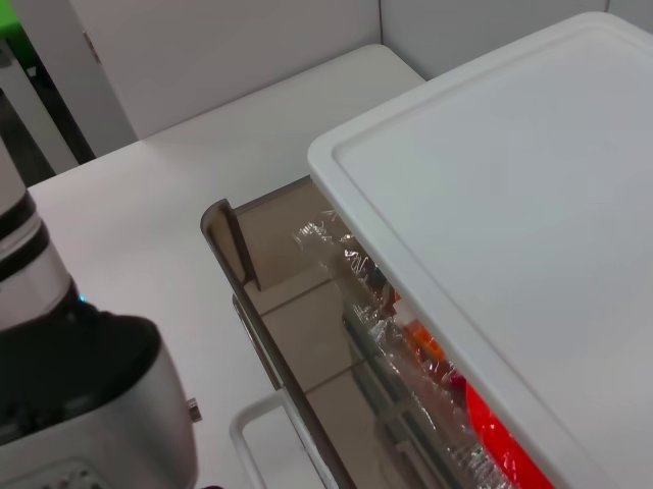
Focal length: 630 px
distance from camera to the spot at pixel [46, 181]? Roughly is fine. approx. 80cm
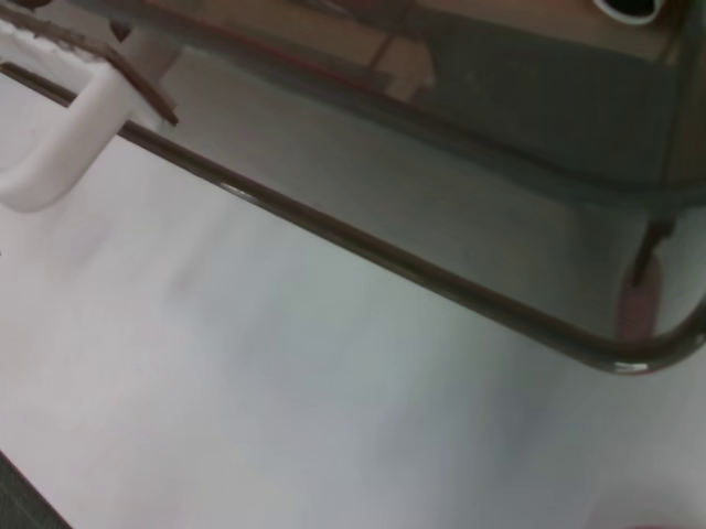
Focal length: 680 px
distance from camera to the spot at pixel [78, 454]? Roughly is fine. approx. 40cm
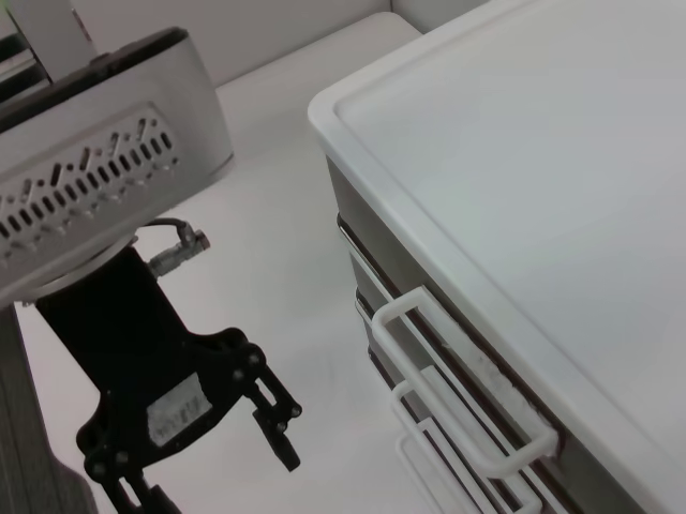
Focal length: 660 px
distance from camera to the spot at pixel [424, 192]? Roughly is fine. approx. 32cm
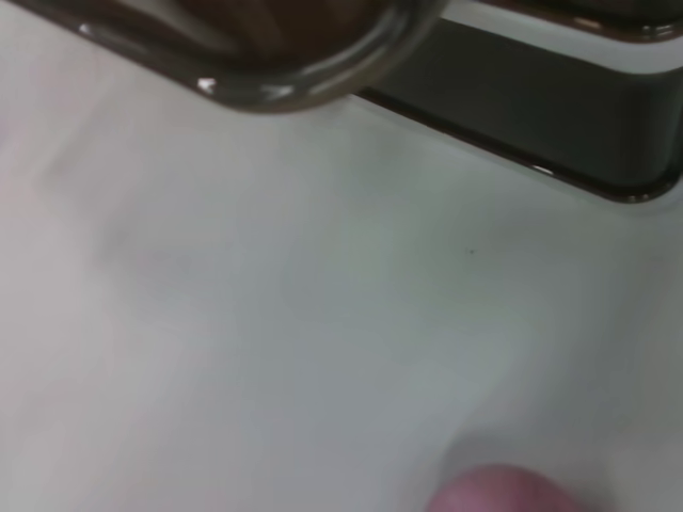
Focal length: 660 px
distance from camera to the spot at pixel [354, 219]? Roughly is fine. approx. 28cm
